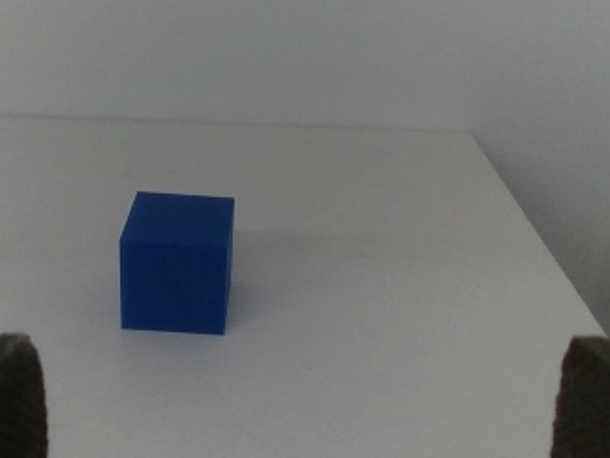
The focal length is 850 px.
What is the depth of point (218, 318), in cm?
41.3
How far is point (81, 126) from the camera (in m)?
0.636
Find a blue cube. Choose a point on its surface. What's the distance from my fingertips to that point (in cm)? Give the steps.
Where the fingertips would meet: at (308, 389), depth ≈ 11.9 cm
Blue cube: at (175, 241), depth ≈ 39.5 cm
Forward = object depth − fingertip depth = 39.5 − 11.9 = 27.6 cm
Right of the fingertips ≈ -4.7 cm
Down from the fingertips ≈ 0.5 cm
Straight-line distance = √(forward² + right² + down²) = √(27.6² + (-4.7)² + 0.5²) = 28.0 cm
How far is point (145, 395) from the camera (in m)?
0.375
